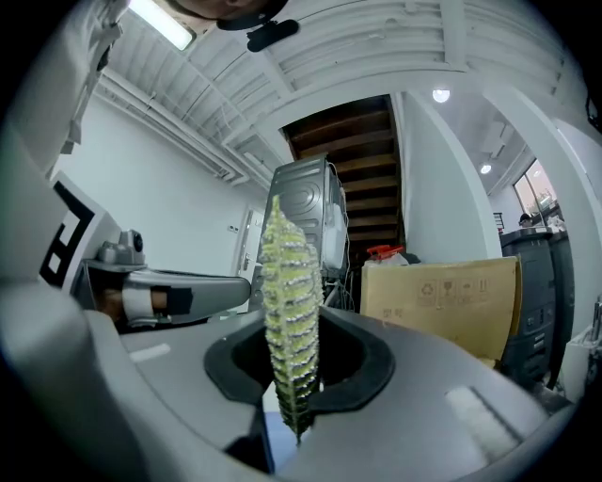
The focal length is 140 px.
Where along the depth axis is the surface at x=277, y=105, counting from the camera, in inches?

44.3

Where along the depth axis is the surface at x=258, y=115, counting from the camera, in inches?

46.9

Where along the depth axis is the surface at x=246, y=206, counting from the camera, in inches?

104.8

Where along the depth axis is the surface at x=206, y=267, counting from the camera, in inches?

75.4

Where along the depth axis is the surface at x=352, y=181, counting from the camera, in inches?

68.9

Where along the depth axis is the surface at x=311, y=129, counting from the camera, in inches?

56.3

